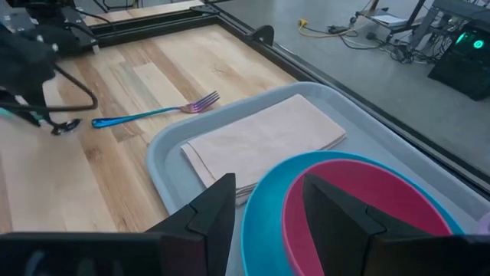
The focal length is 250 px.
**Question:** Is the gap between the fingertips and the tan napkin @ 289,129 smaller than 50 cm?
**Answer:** yes

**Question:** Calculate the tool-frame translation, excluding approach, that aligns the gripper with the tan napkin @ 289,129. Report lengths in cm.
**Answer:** right 5.9 cm, down 7.3 cm

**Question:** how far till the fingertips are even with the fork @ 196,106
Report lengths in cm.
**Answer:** approx. 32.4 cm

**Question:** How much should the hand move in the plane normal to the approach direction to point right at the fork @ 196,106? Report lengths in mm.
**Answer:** left 97 mm, down 43 mm

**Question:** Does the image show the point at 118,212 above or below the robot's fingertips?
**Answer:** below

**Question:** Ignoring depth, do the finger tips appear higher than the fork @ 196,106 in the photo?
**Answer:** no

